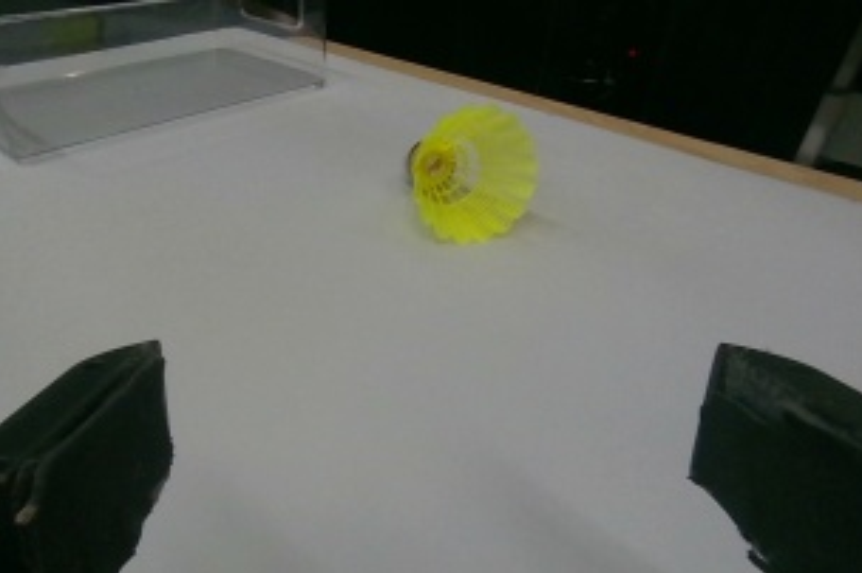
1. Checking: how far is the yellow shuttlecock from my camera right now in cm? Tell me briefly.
Somewhere near 30.5cm.
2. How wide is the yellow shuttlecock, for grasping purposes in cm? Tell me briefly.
Roughly 6.0cm.
